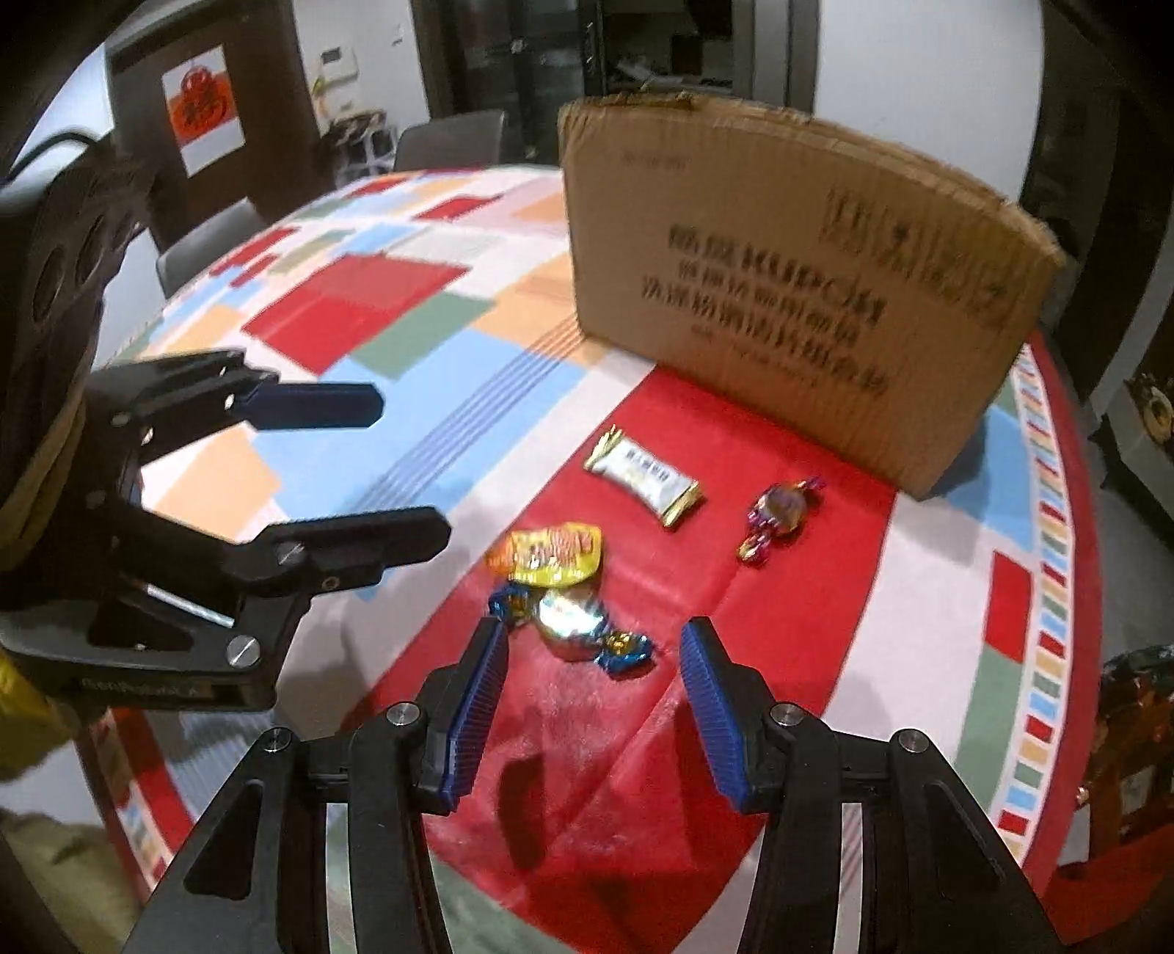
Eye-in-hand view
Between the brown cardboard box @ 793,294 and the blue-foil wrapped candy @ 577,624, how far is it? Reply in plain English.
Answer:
It comes to 16.2 cm.
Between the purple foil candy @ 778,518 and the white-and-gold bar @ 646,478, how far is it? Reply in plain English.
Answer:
It comes to 6.1 cm.
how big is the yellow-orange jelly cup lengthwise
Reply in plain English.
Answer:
My estimate is 4.5 cm.
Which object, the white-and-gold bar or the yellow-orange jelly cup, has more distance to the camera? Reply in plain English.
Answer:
The white-and-gold bar.
